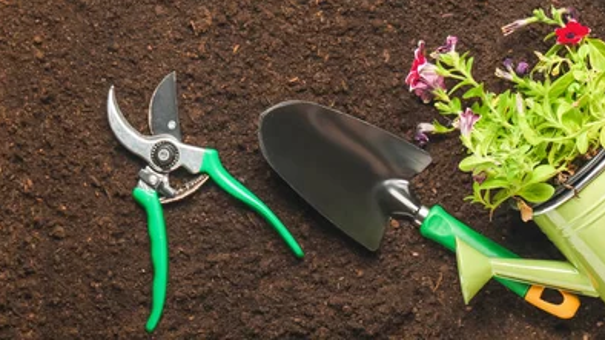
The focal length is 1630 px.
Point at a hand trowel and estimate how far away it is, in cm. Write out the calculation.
Pixel: (369, 183)
Edge pixels: (261, 116), (575, 313)
Span in pixels = sqrt((575 - 261)^2 + (313 - 116)^2) = 371 px
Real span: about 29.7 cm
Distance = focal length * real span / span in pixels = 1630 * 29.7 / 371 = 130.5 cm
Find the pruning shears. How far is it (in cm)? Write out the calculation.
Pixel: (160, 186)
Edge pixels: (151, 100), (160, 316)
Span in pixels = sqrt((160 - 151)^2 + (316 - 100)^2) = 216 px
Real span: about 17.2 cm
Distance = focal length * real span / span in pixels = 1630 * 17.2 / 216 = 129.8 cm
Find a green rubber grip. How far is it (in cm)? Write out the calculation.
Pixel: (155, 251)
Edge pixels: (151, 191), (155, 328)
Span in pixels = sqrt((155 - 151)^2 + (328 - 191)^2) = 137 px
Real span: about 10.9 cm
Distance = focal length * real span / span in pixels = 1630 * 10.9 / 137 = 129.7 cm
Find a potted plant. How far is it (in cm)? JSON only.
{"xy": [565, 168], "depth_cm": 124.4}
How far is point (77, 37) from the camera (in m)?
1.32
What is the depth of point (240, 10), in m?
1.32
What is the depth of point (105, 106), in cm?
131.6
